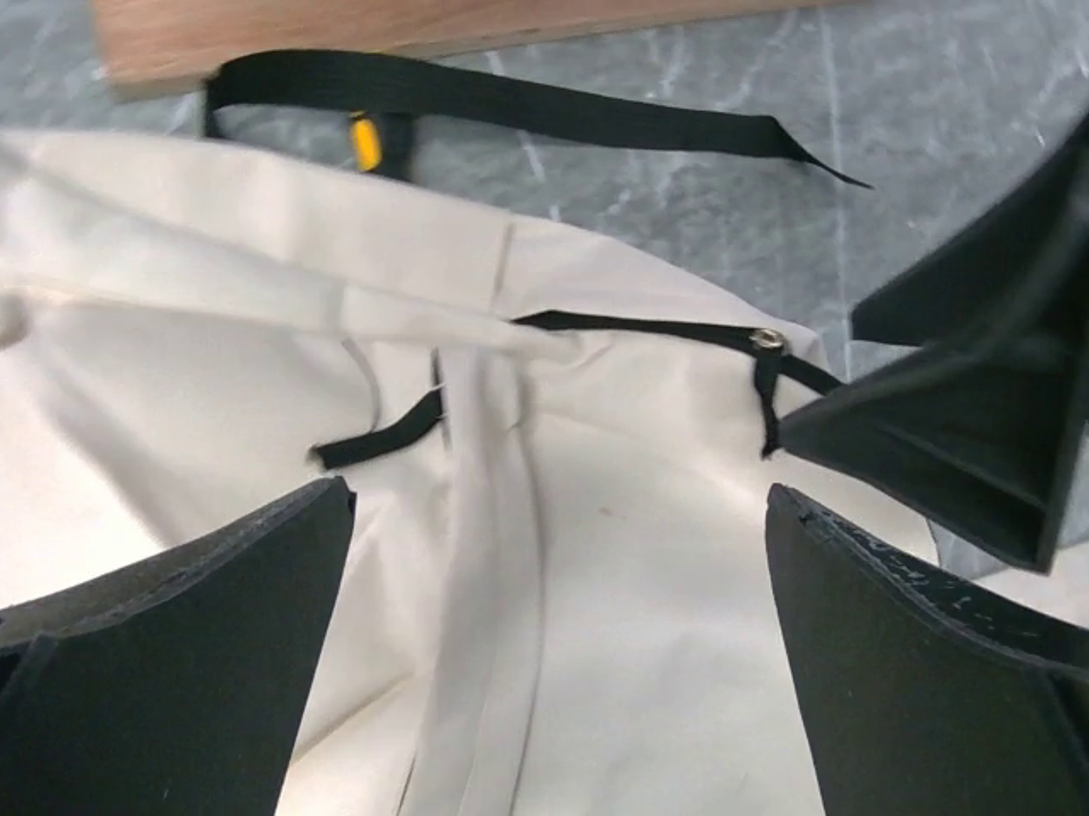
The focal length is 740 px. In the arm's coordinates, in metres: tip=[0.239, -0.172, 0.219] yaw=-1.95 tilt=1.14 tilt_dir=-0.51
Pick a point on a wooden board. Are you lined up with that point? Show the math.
Wooden board: at (165, 38)
Going straight down, the gripper lands at: (492, 529)
Gap right in the picture ≈ -0.146 m
Gap up in the picture ≈ 0.227 m
Picture right, in the arm's axes = (cos(yaw), sin(yaw)) = (cos(-1.95), sin(-1.95)) = (-0.370, -0.929)
Picture up, in the arm's axes = (-sin(yaw), cos(yaw)) = (0.929, -0.370)
Move = gap right × picture right + gap up × picture up = -0.146 × (-0.370, -0.929) + 0.227 × (0.929, -0.370) = (0.265, 0.052) m
Target = tip + move = (0.239, -0.172) + (0.265, 0.052) = (0.504, -0.120) m
Distance to move = √(0.265² + 0.052²) = 0.270 m
Lined up (within 0.02 m)? 0.270 ≥ 0.02, so no
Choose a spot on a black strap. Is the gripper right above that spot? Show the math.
Black strap: at (325, 80)
Going straight down, the gripper lands at: (492, 529)
Gap right in the picture ≈ -0.073 m
Gap up in the picture ≈ 0.208 m
Picture right, in the arm's axes = (cos(yaw), sin(yaw)) = (cos(-1.95), sin(-1.95)) = (-0.370, -0.929)
Picture up, in the arm's axes = (-sin(yaw), cos(yaw)) = (0.929, -0.370)
Move = gap right × picture right + gap up × picture up = -0.073 × (-0.370, -0.929) + 0.208 × (0.929, -0.370) = (0.220, -0.009) m
Target = tip + move = (0.239, -0.172) + (0.220, -0.009) = (0.459, -0.181) m
Distance to move = √(0.220² + (-0.009)²) = 0.220 m
Lined up (within 0.02 m)? 0.220 ≥ 0.02, so no
